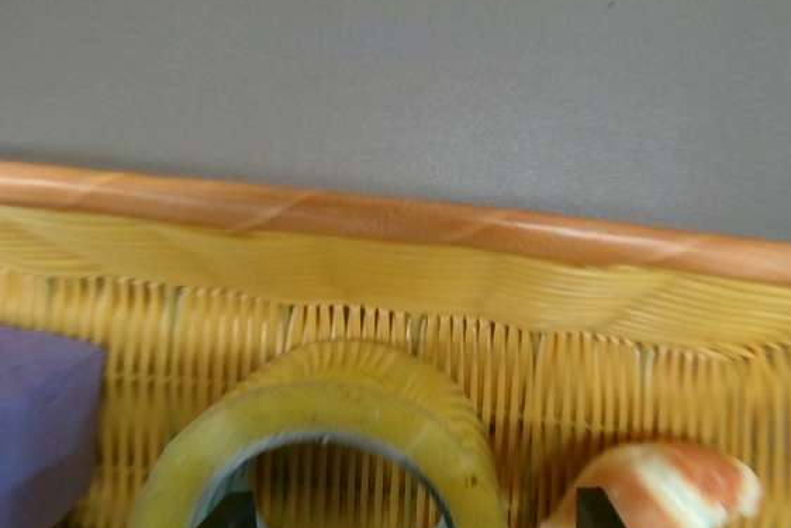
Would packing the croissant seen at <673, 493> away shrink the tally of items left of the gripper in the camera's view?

No

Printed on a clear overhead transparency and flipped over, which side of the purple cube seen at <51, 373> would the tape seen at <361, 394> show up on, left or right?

Left

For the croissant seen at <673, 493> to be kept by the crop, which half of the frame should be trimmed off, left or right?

Left

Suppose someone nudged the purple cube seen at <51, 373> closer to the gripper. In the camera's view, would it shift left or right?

Right

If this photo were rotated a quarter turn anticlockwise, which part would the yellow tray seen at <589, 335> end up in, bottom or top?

Top

